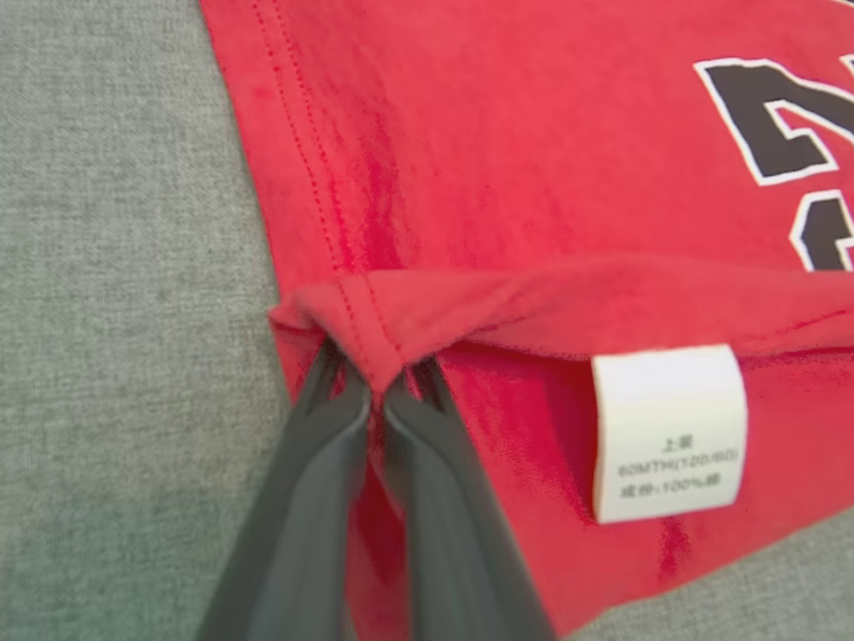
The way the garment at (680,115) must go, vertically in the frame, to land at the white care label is down.
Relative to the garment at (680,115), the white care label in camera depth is closer.
